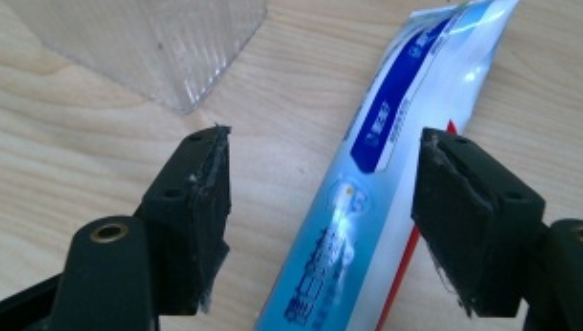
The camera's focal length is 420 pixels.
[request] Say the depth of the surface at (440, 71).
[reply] Depth: 17.2 centimeters.
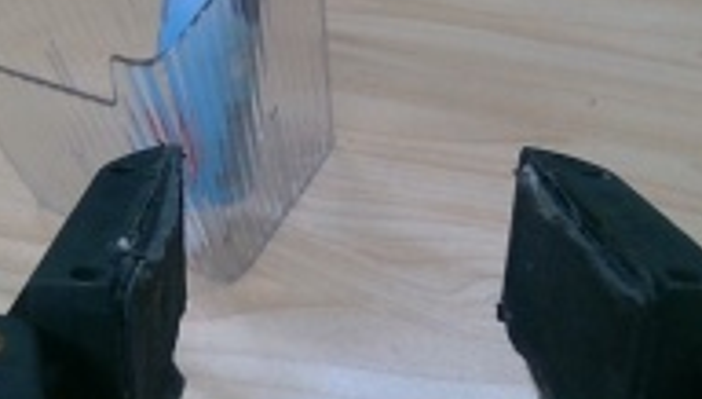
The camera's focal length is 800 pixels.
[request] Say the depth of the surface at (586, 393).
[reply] Depth: 8.5 centimeters.
